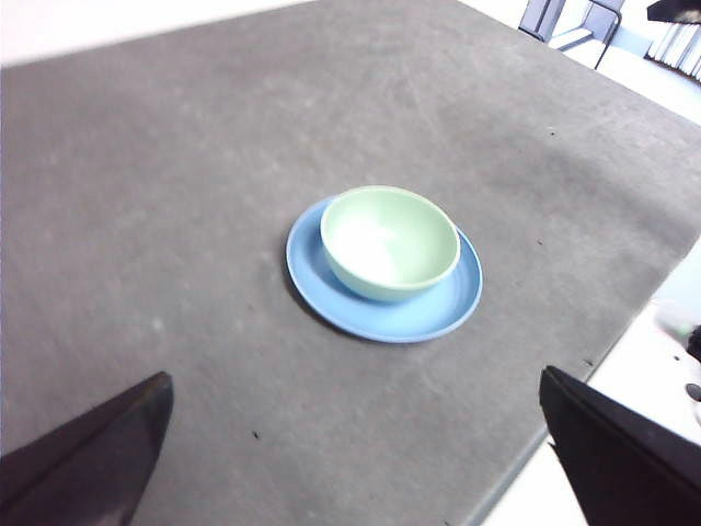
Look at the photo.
Prompt: How far do you reckon the spot at x=240, y=77 is from the spot at x=501, y=206 in millimetres?
Response: Around 416 mm.

Prompt: Depth estimate for the spot at x=501, y=206, please. Report lengths in millimetres.
Response: Depth: 622 mm.

Prompt: I want to know how far the spot at x=408, y=242 is from the camera. Report lengths in millimetres.
Response: It's about 537 mm away.

Prompt: Let me know the depth of the spot at x=57, y=309. Report lengths in millimetres.
Response: Depth: 430 mm.

Prompt: Checking: how far is the spot at x=182, y=271 from the spot at x=408, y=242 in millimetres?
Response: approx 232 mm

Prompt: Guess how far the spot at x=425, y=64 is from the lens. Report lengths in millimetres.
Response: Its depth is about 848 mm.

Prompt: Less than 500 mm between the lens and the spot at x=240, y=77? (Y/N)
Response: N

Prompt: what is distance between the spot at x=213, y=409 and the spot at x=57, y=309
Report lengths in millimetres.
Response: I get 167 mm.

